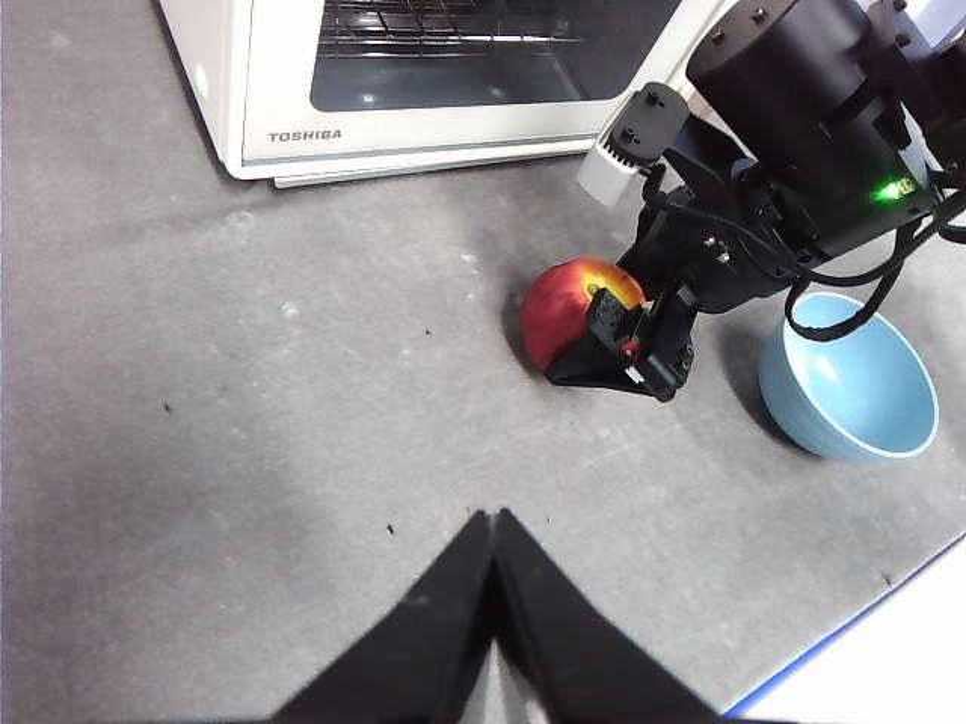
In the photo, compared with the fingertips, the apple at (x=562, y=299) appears higher.
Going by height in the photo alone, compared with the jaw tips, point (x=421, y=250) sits higher.
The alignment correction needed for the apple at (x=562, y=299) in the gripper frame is 4 cm right and 3 cm down.
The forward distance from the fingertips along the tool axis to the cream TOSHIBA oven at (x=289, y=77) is 26 cm.
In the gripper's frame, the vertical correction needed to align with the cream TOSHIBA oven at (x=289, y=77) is 8 cm up.
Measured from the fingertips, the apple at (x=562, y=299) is 27 cm away.
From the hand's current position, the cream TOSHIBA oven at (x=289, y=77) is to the left.
